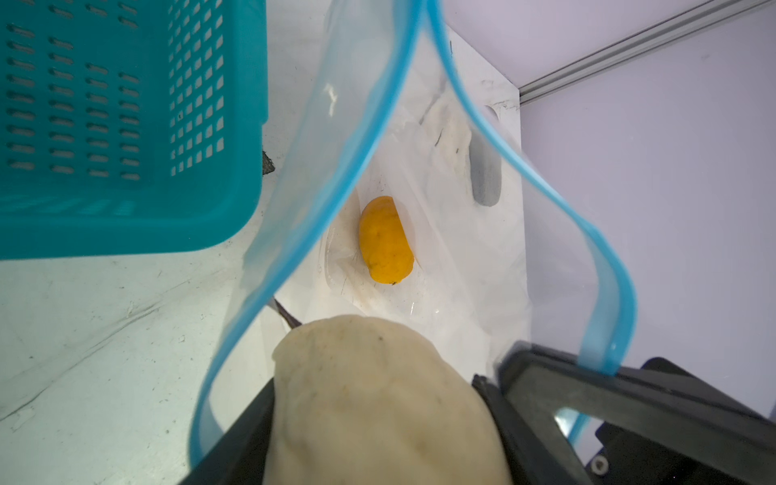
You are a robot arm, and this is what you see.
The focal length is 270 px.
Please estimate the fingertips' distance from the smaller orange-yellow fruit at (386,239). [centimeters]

18.0cm

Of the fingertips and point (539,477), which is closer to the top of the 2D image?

the fingertips

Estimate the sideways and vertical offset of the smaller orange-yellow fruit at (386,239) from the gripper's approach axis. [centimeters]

0.8cm to the right, 3.3cm down

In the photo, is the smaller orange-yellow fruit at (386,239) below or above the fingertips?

above

